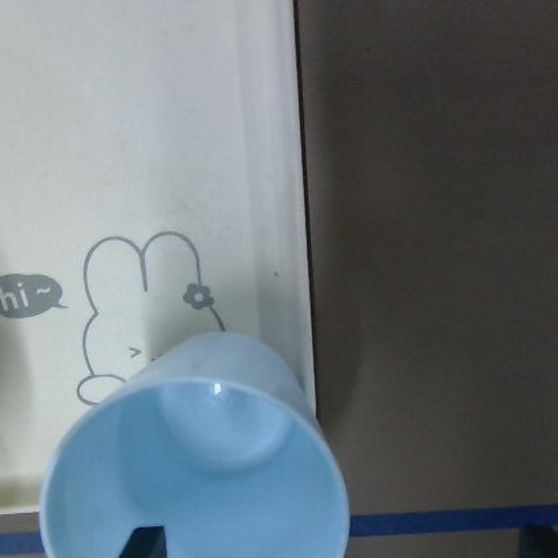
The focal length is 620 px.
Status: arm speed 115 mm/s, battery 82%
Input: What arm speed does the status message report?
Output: 115 mm/s
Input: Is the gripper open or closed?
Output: Open
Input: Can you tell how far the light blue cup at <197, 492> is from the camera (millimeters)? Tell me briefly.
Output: In camera coordinates, the light blue cup at <197, 492> has a depth of 220 millimeters.
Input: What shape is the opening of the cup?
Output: Round
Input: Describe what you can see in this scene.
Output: A light blue cup is in the foreground, in front of a white tray-like surface printed with a grey line drawing of a bunny and a speech bubble saying "hi ~". To the right is a plain brownish-grey surface, with a blue stripe running along the bottom. Dark gripper tips show at the bottom edge of the photo.
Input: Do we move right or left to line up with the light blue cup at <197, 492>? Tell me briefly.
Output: With the gripper as reference, the light blue cup at <197, 492> sits to the left.
